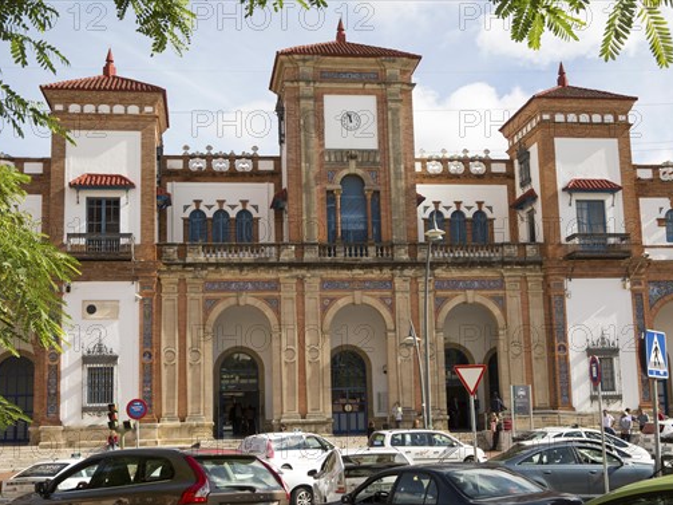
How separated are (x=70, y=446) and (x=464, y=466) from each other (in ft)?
85.4

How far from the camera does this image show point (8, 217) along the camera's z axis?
12859 mm

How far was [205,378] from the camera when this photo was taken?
120 ft

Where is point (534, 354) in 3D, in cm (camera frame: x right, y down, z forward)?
(837, 430, 3851)

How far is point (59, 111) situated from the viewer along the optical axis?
37.1 metres

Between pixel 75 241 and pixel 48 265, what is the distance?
24.9 metres

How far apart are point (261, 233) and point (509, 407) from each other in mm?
13183

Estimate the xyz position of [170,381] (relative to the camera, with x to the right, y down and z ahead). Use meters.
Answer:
(-6.66, 5.16, 36.34)

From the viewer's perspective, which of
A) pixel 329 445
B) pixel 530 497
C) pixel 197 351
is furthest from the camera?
pixel 197 351

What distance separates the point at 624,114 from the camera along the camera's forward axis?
41.3 metres

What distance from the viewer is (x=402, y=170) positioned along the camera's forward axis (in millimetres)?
39674

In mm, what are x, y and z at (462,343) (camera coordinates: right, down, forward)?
(5711, 4133, 41312)

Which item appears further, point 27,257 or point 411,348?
point 411,348

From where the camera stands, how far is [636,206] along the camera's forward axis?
135 feet

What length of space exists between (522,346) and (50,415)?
19493 millimetres

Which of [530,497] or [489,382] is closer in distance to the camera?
[530,497]

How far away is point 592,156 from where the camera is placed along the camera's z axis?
4071 cm

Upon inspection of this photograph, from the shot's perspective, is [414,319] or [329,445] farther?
[414,319]

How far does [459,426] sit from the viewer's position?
4140cm

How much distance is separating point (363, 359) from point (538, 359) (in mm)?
7525

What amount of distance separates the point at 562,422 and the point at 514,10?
34.0 meters

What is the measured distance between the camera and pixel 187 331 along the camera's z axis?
121ft

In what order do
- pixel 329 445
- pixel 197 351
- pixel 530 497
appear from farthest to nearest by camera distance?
pixel 197 351 → pixel 329 445 → pixel 530 497
